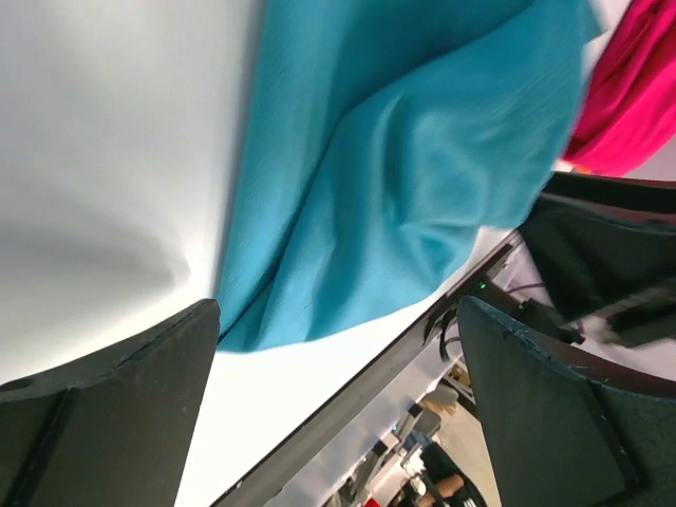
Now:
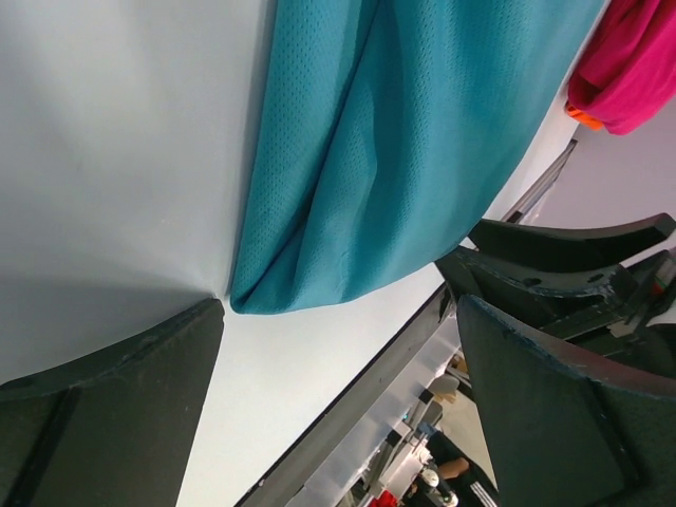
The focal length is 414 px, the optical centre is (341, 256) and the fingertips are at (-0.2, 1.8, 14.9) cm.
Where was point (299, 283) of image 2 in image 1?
[265, 330]
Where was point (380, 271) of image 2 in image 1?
[337, 320]
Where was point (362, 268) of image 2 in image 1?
[323, 318]
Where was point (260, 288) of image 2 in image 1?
[233, 332]
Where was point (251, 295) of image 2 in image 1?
[226, 336]
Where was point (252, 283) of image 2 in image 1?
[227, 327]
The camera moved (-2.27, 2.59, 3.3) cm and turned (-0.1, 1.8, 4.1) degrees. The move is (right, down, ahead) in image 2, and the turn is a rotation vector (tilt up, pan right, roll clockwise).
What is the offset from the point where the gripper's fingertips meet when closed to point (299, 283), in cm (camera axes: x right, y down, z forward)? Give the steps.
Match in image 1: (265, 330)
Lens distortion: small
Without the rotation = (265, 330) rotated by (0.1, -1.8, -4.1) degrees = (257, 335)
Disparity in y = 335 - 283 = 52 px
Pixels from centre = 335 - 256 = 79 px
Depth = (focal length * move down - pixels from centre * move ahead) / disparity = (414 * 2.59 - 79 * 3.3) / 52 = (1072.26 - 260.7) / 52 = 811.56 / 52 = 15.6 cm
Right of the camera = (x - centre x) * depth / focal length = (299 - 341) * 15.6 / 414 = -1.6 cm
Down from the camera = (y - centre y) * depth / focal length = (283 - 256) * 15.6 / 414 = 1.0 cm
From the fingertips = (right, down, depth) - fingertips = (-1.6, 1.0, 15.6) - (-0.2, 1.8, 14.9) = (-1.4, -0.8, 0.7) cm
If I closed now, would that point be between the fingertips? maybe
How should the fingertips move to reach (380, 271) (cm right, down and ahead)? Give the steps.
Match in image 1: (337, 320)
Lens distortion: small
Without the rotation = (337, 320) rotated by (0.1, -1.8, -4.1) degrees = (329, 320)
Disparity in x = 329 - 380 = -51 px
Pixels from centre = 329 - 341 = -12 px
Depth = (focal length * move right - pixels from centre * move ahead) / disparity = (414 * (-2.27) - (-12) * 3.3) / (-51) = (-939.78 - (-39.6)) / (-51) = -900.18 / (-51) = 17.7 cm
Right of the camera = (x - centre x) * depth / focal length = (380 - 341) * 17.7 / 414 = 1.7 cm
Down from the camera = (y - centre y) * depth / focal length = (271 - 256) * 17.7 / 414 = 0.6 cm
From the fingertips = (right, down, depth) - fingertips = (1.7, 0.6, 17.7) - (-0.2, 1.8, 14.9) = (1.9, -1.2, 2.8) cm
If I closed now, would that point be between the fingertips? no
